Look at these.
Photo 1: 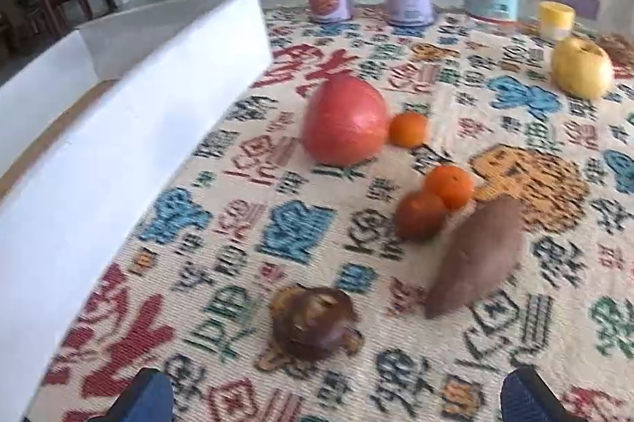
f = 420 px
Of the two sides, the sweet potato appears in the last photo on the right.
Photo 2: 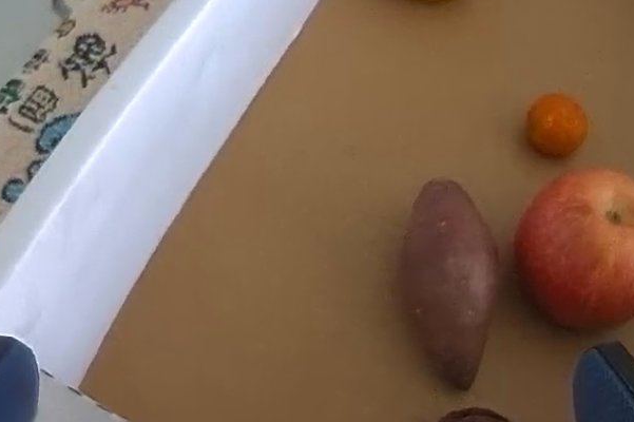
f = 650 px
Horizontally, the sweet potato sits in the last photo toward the right.
